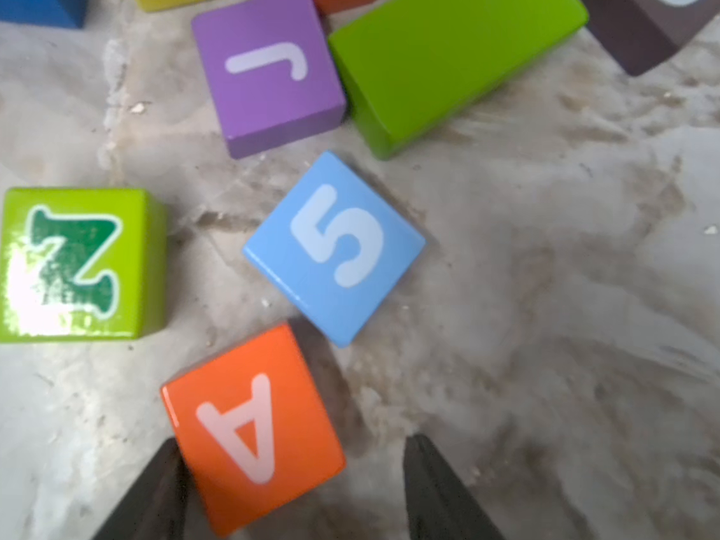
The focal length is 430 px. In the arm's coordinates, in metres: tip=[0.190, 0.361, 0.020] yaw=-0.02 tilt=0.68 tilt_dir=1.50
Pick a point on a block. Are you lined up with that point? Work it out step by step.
Block: at (253, 427)
Where the gripper would land if it went straight down: (301, 461)
Offset right in the image ≈ -0.010 m
Offset up in the image ≈ 0.009 m
Image right, in the arm's axes = (cos(yaw), sin(yaw)) = (cos(-0.02), sin(-0.02)) = (1.000, -0.020)
Image up, in the arm's axes = (-sin(yaw), cos(yaw)) = (0.020, 1.000)
Move = offset right × image right + offset up × image up = -0.010 × (1.000, -0.020) + 0.009 × (0.020, 1.000) = (-0.010, 0.009) m
New position = tip + move = (0.190, 0.361) + (-0.010, 0.009) = (0.180, 0.370) m
Distance to move = √((-0.010)² + 0.009²) = 0.013 m
Lined up (within 0.02 m)? 0.013 < 0.02, so yes
